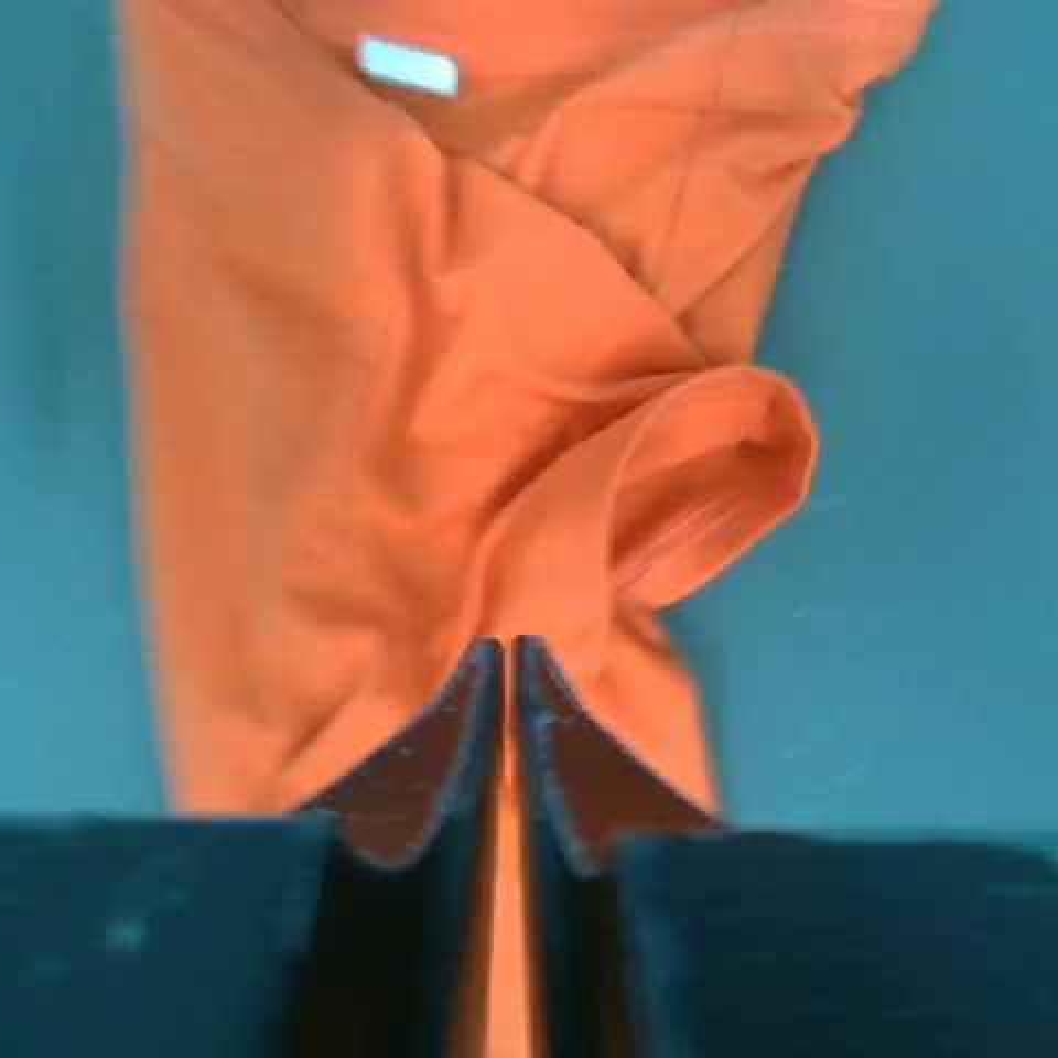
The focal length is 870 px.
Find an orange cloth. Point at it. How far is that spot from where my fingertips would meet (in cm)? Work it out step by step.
Where the fingertips would meet: pixel (507, 653), depth: about 14.9 cm
Orange cloth: pixel (452, 402), depth: about 24.3 cm
Ahead = object depth - fingertip depth = 24.3 - 14.9 = 9.4 cm
Right of the fingertips: about -1.8 cm
Down from the fingertips: about -5.8 cm
Distance = sqrt(ahead^2 + right^2 + down^2) = sqrt(9.4^2 + (-1.8)^2 + (-5.8)^2) = 11.2 cm
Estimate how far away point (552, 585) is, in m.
0.239
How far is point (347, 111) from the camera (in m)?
0.237
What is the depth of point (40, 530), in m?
0.279
